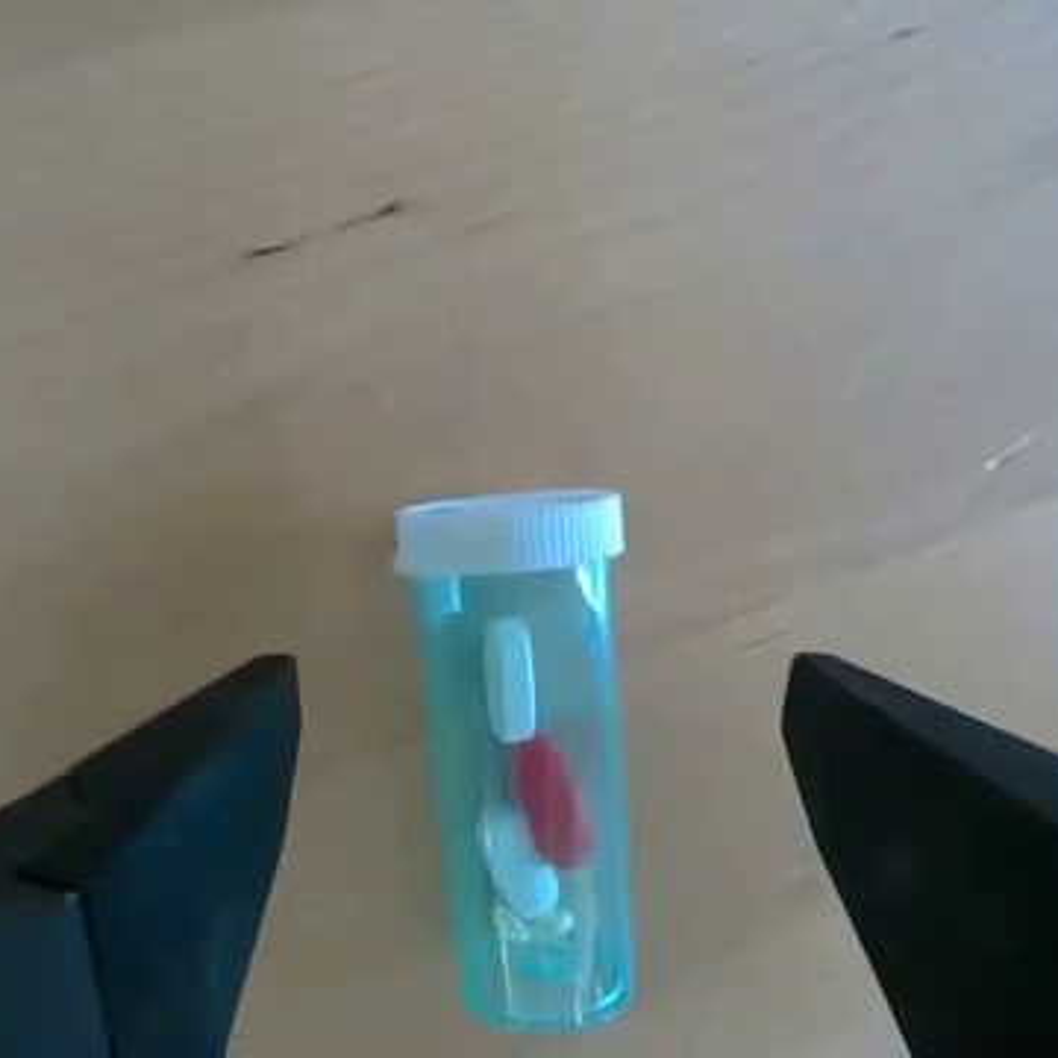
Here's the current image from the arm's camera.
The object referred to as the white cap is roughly 26mm long.
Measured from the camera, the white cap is 106mm away.
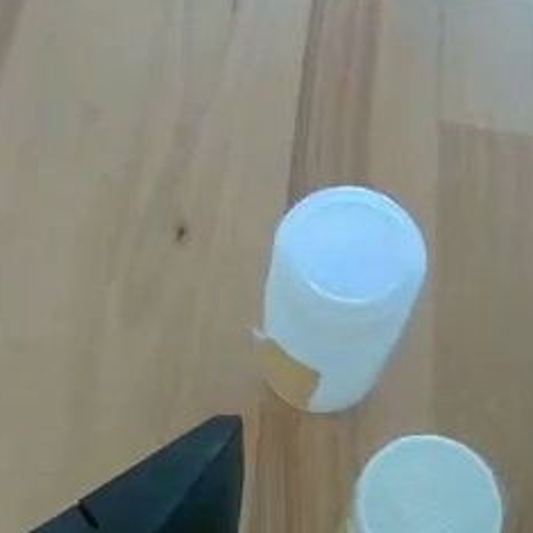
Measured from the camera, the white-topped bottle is 149mm away.
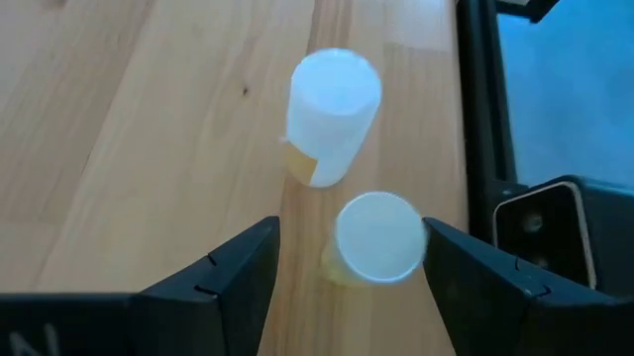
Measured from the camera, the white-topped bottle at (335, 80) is 111mm away.
